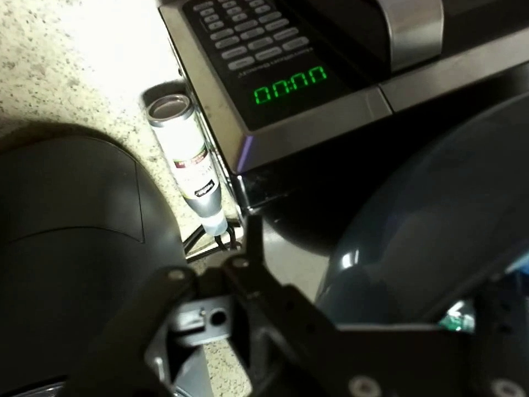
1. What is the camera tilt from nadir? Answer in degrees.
47 degrees
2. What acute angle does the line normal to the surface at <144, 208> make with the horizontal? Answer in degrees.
3 degrees
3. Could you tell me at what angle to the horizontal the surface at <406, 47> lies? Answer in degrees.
11 degrees
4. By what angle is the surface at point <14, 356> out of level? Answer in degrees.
89 degrees
